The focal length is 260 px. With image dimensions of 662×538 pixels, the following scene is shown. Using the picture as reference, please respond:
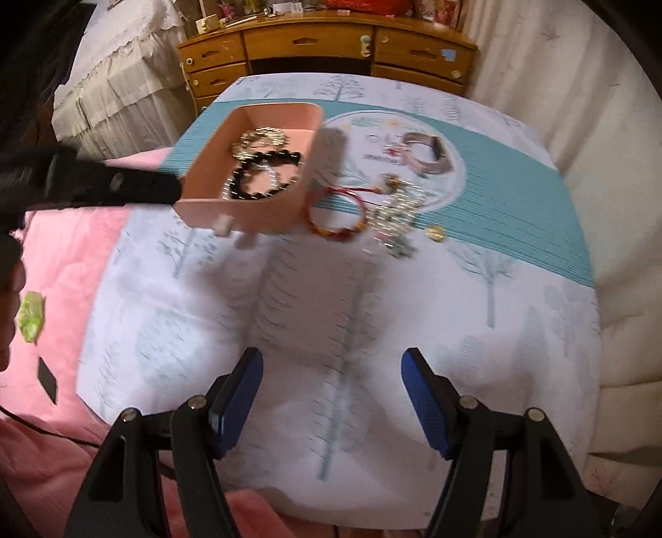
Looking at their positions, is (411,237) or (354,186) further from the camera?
(354,186)

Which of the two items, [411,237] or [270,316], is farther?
[411,237]

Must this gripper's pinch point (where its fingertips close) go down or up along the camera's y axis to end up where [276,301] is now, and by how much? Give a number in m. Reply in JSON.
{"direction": "up", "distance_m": 0.023}

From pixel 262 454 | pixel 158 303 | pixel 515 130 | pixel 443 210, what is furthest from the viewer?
pixel 515 130

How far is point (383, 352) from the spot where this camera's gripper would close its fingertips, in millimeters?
82

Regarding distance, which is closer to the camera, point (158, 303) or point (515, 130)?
point (158, 303)

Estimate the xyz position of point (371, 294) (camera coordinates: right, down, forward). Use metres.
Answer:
(0.034, 0.008, 0.216)

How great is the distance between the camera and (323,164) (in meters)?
0.272

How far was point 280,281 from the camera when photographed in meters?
0.221

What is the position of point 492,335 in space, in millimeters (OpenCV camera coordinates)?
(150, 47, 199)

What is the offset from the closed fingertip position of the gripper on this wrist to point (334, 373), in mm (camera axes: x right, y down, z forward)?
(1, 33, 64)

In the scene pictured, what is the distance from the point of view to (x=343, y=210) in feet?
0.810

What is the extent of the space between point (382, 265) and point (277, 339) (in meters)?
0.112

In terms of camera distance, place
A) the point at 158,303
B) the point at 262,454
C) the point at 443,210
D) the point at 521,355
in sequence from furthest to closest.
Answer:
1. the point at 443,210
2. the point at 158,303
3. the point at 521,355
4. the point at 262,454

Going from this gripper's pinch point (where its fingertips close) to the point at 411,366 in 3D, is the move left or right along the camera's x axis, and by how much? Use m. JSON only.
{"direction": "right", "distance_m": 0.034}

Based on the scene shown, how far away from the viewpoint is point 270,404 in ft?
0.607

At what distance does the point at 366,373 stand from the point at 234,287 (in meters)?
0.138

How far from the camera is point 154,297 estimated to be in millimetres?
219

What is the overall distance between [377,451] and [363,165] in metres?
0.290

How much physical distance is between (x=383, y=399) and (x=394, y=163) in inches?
10.03

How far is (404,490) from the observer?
0.506 feet

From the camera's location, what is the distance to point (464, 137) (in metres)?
0.300

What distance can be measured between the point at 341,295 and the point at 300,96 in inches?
13.91

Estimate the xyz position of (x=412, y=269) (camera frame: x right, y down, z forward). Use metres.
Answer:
(0.073, -0.015, 0.223)

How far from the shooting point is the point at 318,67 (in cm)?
68.9

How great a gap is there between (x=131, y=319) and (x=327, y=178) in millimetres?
269

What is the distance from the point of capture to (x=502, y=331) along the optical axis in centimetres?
20.0
